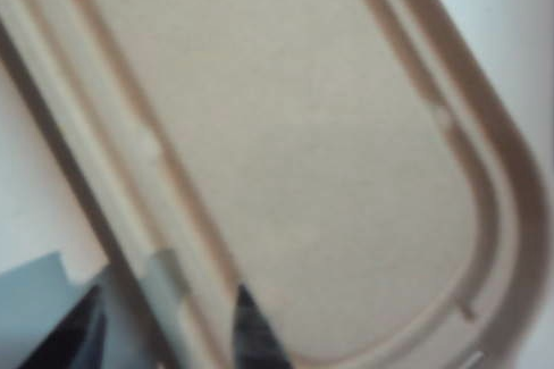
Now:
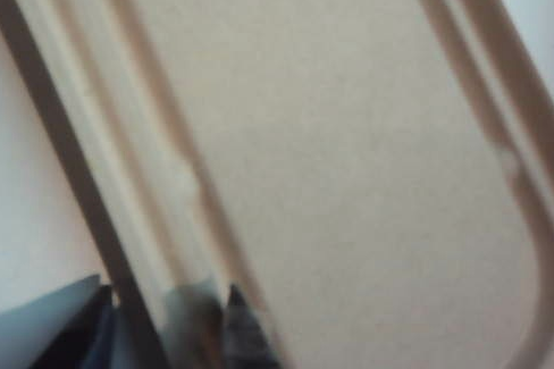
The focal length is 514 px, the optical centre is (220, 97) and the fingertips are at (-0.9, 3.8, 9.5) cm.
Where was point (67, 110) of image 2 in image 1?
[41, 89]
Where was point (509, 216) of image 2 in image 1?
[445, 165]
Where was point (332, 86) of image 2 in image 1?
[276, 56]
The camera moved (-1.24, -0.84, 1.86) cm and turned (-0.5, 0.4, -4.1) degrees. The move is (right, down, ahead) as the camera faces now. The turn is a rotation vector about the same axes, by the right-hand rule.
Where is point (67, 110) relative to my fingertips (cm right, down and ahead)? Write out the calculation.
In image 1: (41, 89)
Lens distortion: small
With the camera's turn undone = (41, 89) rotated by (0.5, -0.4, 4.1) degrees = (38, 72)
Shift in y = 72 − 110 = -38 px
Pixels from centre = 72 − 97 = -25 px
Depth = (focal length × move down − pixels from centre × move ahead) / shift = (514 × (-0.84) − (-25) × 1.86) / (-38) = (-431.76 − (-46.5)) / (-38) = -385.26 / (-38) = 10.1 cm
Right of the camera = (x − centre x) × depth / focal length = (67 − 220) × 10.1 / 514 = -3.0 cm
Down from the camera = (y − centre y) × depth / focal length = (110 − 97) × 10.1 / 514 = 0.3 cm
Offset = (right, down, depth) − fingertips = (-3.0, 0.3, 10.1) − (-0.9, 3.8, 9.5) = (-2.1, -3.5, 0.6) cm
Between the fingers? no
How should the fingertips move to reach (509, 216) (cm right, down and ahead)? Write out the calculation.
In image 1: (445, 165)
Lens distortion: small
With the camera's turn undone = (445, 165) rotated by (0.5, -0.4, 4.1) degrees = (435, 176)
Shift in x = 435 − 509 = -74 px
Pixels from centre = 435 − 220 = 215 px
Depth = (focal length × move right − pixels from centre × move ahead) / shift = (514 × (-1.24) − 215 × 1.86) / (-74) = (-637.36 − 399.9) / (-74) = -1037.26 / (-74) = 14.0 cm
Right of the camera = (x − centre x) × depth / focal length = (509 − 220) × 14.0 / 514 = 7.9 cm
Down from the camera = (y − centre y) × depth / focal length = (216 − 97) × 14.0 / 514 = 3.2 cm
Offset = (right, down, depth) − fingertips = (7.9, 3.2, 14.0) − (-0.9, 3.8, 9.5) = (8.8, -0.6, 4.5) cm
Between the fingers? no
